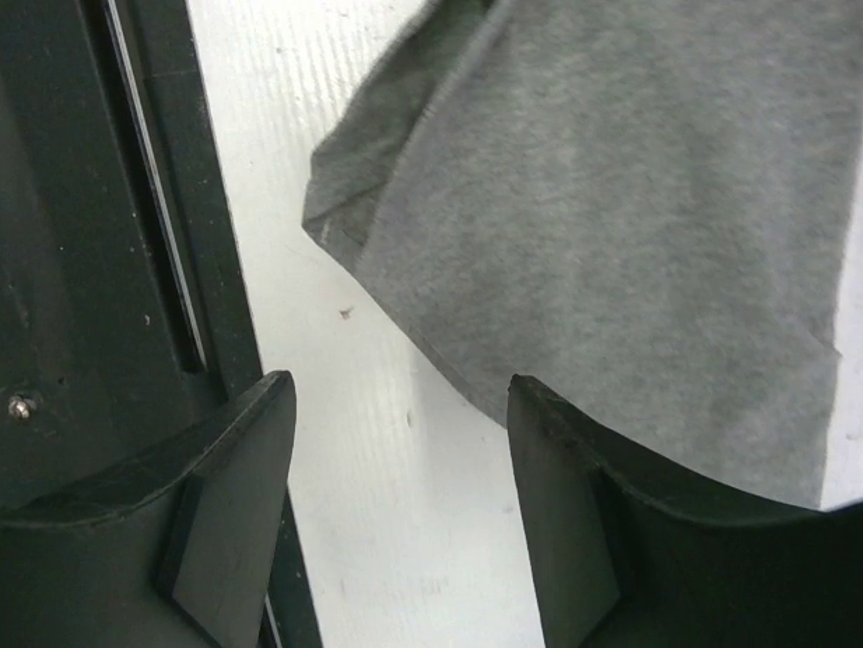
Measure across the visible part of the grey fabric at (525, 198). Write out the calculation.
Real size ~ 17.8 cm
Edges: (314, 171), (842, 240)
Size in pixels = sqrt((842 - 314)**2 + (240 - 171)**2) = 532 px
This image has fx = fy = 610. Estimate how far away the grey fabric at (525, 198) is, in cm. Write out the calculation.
Depth = focal length * real size / size in pixels = 610 * 17.8 / 532 = 20.4 cm
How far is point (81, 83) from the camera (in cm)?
21.0
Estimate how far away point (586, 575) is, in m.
0.085
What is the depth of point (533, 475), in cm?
11.9
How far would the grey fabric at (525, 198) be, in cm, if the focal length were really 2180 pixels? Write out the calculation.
Depth = focal length * real size / size in pixels = 2180 * 17.8 / 532 = 72.9 cm
